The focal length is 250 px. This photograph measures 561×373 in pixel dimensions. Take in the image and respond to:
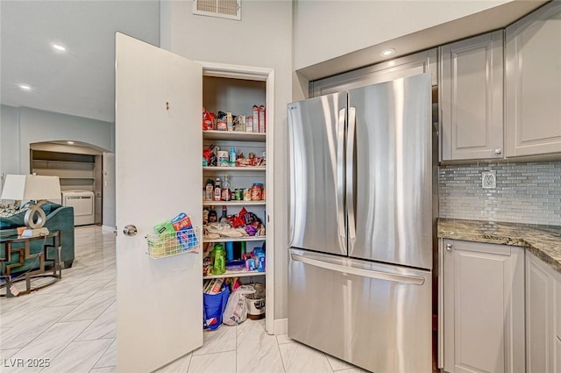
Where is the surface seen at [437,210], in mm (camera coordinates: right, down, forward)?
(1215, 183, 1893)

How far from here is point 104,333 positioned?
2.04 m

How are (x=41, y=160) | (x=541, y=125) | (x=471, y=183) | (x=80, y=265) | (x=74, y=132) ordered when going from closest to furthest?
(x=541, y=125)
(x=471, y=183)
(x=80, y=265)
(x=74, y=132)
(x=41, y=160)

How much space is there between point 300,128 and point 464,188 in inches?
51.1

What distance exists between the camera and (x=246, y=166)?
2.18 metres

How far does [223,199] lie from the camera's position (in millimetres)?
2201

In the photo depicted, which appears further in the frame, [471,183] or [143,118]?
[471,183]

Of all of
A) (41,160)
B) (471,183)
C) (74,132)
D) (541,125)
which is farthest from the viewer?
(41,160)

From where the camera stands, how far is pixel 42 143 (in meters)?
6.02

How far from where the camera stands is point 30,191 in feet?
9.25

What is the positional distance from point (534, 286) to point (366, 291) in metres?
0.79

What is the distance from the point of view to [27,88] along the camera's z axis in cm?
425

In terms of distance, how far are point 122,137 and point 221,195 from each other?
93 cm

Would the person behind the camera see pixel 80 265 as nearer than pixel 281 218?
No

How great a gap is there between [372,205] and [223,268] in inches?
53.3

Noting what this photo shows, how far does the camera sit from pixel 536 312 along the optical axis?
118 cm

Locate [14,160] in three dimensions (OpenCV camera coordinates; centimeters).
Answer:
(-544, -54, 501)

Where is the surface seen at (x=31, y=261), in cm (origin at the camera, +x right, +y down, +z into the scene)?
(-323, 96, 317)

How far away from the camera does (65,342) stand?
6.34ft

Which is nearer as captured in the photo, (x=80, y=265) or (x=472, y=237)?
(x=472, y=237)

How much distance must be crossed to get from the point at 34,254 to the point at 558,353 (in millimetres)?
4848

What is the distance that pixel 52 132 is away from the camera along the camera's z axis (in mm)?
5457

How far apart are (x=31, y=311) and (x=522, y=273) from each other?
13.0 feet
